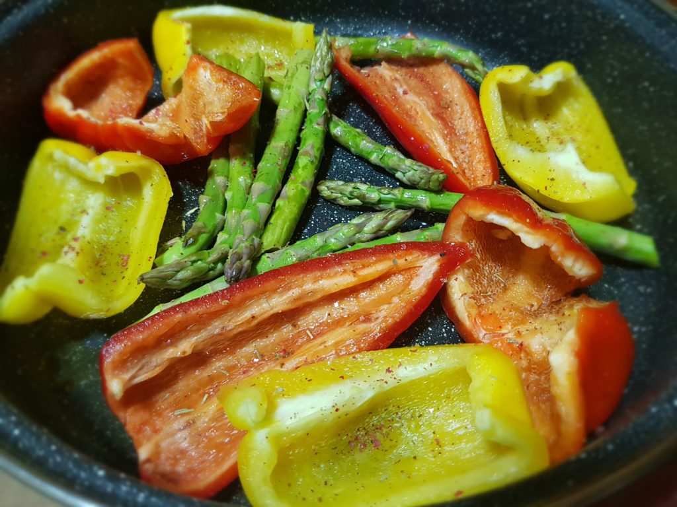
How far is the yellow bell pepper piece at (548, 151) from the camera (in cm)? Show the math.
Endpoints: (519, 64), (593, 221)
True span ≈ 7.1 cm
Span in pixels = √((593 − 519)² + (221 − 64)²) = 174 px
Focal length ≈ 510 px
Distance = focal length × true span / span in pixels = 510 × 7.1 / 174 = 20.8 cm
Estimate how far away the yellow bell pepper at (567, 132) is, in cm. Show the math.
Endpoints: (516, 65), (590, 220)
True span ≈ 7.0 cm
Span in pixels = √((590 − 516)² + (220 − 65)²) = 172 px
Distance = focal length × true span / span in pixels = 510 × 7.0 / 172 = 20.8 cm
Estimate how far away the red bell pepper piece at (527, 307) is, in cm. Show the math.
Endpoints: (460, 197), (613, 411)
True span ≈ 8.1 cm
Span in pixels = √((613 − 460)² + (411 − 197)²) = 263 px
Distance = focal length × true span / span in pixels = 510 × 8.1 / 263 = 15.7 cm
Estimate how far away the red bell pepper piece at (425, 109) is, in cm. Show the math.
Endpoints: (340, 47), (464, 192)
True span ≈ 8.2 cm
Span in pixels = √((464 − 340)² + (192 − 47)²) = 191 px
Distance = focal length × true span / span in pixels = 510 × 8.2 / 191 = 21.9 cm
